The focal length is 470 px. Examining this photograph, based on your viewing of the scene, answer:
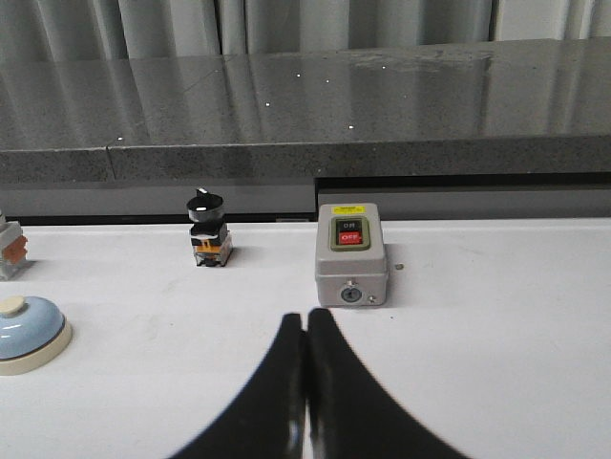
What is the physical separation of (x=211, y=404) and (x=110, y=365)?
9.1cm

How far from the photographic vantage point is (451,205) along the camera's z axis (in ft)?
1.694

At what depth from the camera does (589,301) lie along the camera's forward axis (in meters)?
0.385

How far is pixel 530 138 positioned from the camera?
45.8 centimetres

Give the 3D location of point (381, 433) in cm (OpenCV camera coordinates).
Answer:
(1.1, 3.0, 6.5)

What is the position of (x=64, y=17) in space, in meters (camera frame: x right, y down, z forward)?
(-0.541, -0.456, 1.079)

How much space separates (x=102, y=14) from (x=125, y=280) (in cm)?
82.6

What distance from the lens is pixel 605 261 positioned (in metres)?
0.433

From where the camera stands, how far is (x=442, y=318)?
0.378 m

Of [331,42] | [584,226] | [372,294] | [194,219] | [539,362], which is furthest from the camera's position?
[331,42]

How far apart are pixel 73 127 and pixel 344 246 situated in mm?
395

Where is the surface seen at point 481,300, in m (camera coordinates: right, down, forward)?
(0.150, 0.069, 0.395)

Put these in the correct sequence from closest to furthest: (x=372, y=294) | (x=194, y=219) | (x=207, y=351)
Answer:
(x=207, y=351)
(x=372, y=294)
(x=194, y=219)

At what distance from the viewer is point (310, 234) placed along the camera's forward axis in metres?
0.512

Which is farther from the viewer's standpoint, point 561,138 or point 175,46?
point 175,46

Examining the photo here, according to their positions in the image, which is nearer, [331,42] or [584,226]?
[584,226]

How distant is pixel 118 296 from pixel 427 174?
0.323m

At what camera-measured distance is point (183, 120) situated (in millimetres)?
587

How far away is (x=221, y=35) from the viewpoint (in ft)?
3.485

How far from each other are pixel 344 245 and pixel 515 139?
211 mm

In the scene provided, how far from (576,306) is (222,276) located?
0.304 metres

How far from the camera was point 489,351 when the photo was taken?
0.344 meters

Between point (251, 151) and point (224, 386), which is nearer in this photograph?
point (224, 386)
